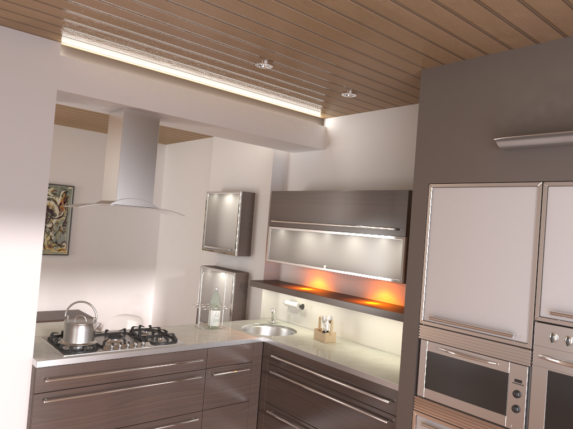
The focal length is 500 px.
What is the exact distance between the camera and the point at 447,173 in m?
2.64

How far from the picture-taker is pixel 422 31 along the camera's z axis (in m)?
2.29

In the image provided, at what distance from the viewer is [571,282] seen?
2.15 metres

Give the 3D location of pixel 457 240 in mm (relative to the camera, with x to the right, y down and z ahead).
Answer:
(886, 135, 2571)

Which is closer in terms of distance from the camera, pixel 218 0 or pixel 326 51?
pixel 218 0

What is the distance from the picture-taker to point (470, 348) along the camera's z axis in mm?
2467

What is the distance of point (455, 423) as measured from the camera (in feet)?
8.19

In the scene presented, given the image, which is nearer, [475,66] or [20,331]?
[475,66]

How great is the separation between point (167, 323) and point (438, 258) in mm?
4256

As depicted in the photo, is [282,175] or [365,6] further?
[282,175]

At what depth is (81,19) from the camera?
2.47 metres

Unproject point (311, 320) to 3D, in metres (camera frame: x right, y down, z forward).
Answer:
(0.21, 0.89, 4.18)

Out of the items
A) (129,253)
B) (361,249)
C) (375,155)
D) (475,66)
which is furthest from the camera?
(129,253)

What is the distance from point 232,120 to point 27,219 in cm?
153

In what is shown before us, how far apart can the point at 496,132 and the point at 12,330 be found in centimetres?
276

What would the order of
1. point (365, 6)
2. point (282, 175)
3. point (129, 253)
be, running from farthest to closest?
point (129, 253) > point (282, 175) > point (365, 6)

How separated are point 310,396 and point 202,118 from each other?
2.04 metres

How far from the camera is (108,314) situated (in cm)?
604

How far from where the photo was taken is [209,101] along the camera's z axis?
11.4 ft

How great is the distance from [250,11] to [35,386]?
228cm

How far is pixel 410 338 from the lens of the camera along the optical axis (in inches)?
108

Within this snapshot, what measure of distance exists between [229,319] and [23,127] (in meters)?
2.51

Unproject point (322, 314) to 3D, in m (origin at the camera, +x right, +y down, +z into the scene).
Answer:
(0.29, 0.82, 4.10)
